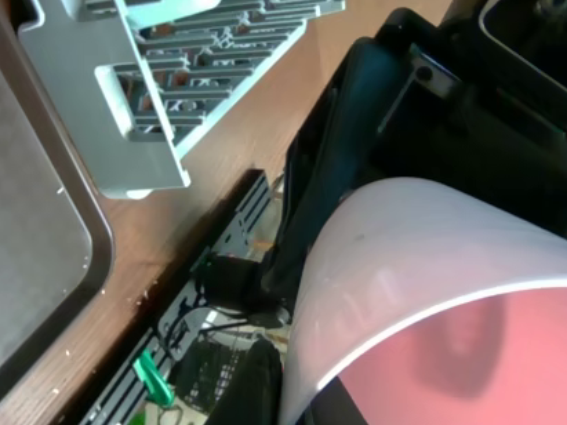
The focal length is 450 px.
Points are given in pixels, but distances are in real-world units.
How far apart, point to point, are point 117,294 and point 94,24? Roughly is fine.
roughly 261 mm
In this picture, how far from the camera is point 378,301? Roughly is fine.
roughly 72 mm
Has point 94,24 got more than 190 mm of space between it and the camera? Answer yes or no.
yes
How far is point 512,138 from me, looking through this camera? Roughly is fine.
roughly 141 mm
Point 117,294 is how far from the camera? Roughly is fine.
roughly 449 mm
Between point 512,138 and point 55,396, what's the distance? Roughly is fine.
roughly 416 mm
